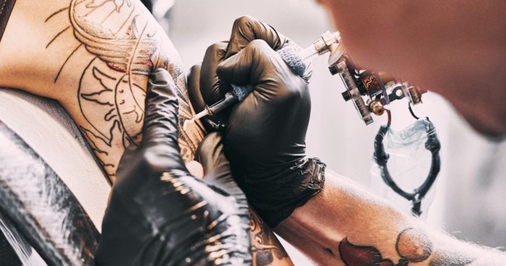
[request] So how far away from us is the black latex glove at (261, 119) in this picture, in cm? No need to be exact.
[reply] 34 cm.
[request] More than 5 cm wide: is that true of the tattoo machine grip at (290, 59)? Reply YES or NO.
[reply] NO.
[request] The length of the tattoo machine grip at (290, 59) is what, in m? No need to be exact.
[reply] 0.12 m.
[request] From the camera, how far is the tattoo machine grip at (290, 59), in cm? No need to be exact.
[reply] 36 cm.
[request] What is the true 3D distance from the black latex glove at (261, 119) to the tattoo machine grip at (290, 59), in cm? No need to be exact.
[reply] 5 cm.
